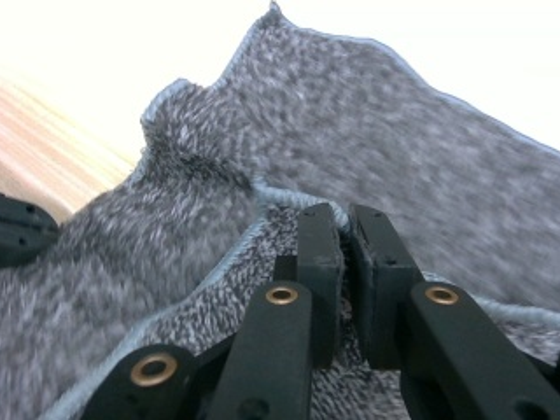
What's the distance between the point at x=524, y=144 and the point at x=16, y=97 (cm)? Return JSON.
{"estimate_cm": 27}
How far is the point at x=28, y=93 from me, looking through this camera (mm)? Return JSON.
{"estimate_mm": 208}
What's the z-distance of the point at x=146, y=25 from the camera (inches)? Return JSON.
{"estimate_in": 9}
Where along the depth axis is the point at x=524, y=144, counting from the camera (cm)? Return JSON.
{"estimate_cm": 19}
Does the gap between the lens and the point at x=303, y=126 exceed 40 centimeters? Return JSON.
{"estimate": false}
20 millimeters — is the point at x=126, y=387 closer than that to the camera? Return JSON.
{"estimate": false}
